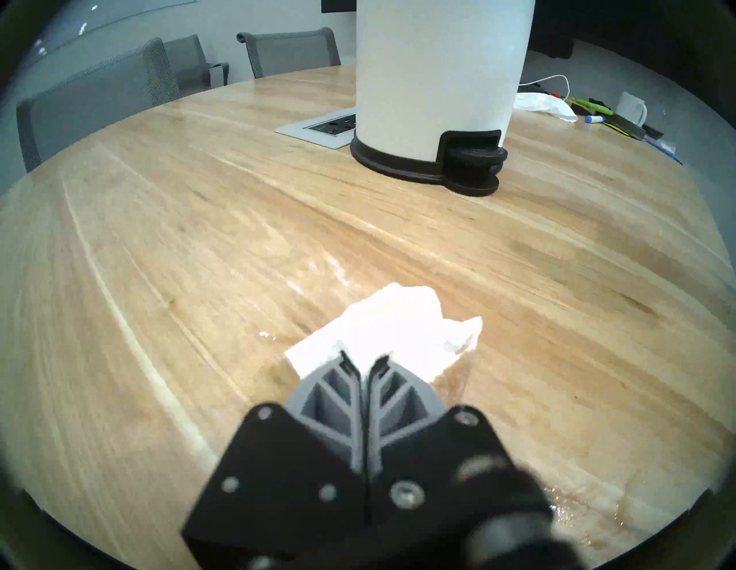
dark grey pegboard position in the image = not in frame
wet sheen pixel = 589,513
